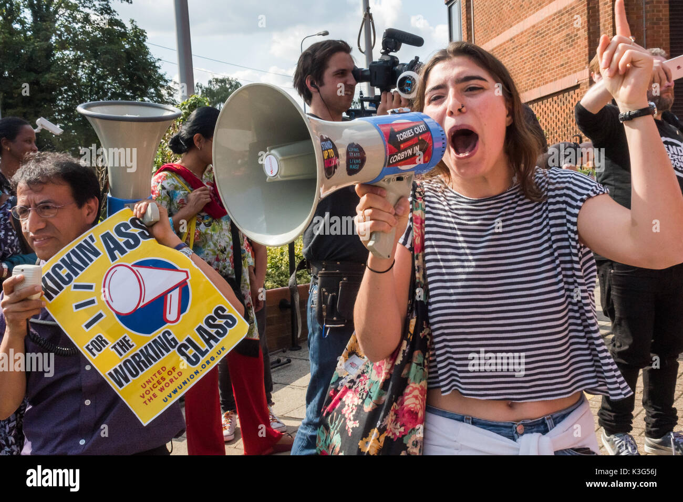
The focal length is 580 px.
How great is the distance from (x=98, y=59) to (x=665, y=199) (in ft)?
98.3

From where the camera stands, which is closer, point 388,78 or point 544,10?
point 388,78

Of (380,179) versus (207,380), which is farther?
(207,380)

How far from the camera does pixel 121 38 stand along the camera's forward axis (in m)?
29.2

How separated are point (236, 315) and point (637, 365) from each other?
8.03ft

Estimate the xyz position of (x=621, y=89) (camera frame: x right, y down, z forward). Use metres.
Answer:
(0.65, -0.38, 1.36)

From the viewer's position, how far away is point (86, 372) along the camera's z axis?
1.94 meters

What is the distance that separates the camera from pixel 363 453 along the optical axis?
148cm

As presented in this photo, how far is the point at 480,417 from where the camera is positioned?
4.98 ft

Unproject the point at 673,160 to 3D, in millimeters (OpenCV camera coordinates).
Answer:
(1899, -515, 3340)

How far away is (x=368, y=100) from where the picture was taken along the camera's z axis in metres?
3.46

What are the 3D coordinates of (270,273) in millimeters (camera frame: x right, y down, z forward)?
(-821, 257, 6738)

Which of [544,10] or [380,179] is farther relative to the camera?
[544,10]

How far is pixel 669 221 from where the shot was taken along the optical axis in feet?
4.50

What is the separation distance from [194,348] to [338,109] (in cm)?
176

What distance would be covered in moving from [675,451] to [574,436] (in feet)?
7.65

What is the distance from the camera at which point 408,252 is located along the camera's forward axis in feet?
5.41

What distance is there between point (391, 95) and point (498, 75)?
135 cm

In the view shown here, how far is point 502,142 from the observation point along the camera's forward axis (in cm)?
163

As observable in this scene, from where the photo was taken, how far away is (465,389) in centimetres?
151

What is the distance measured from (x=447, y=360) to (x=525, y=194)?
0.50 m
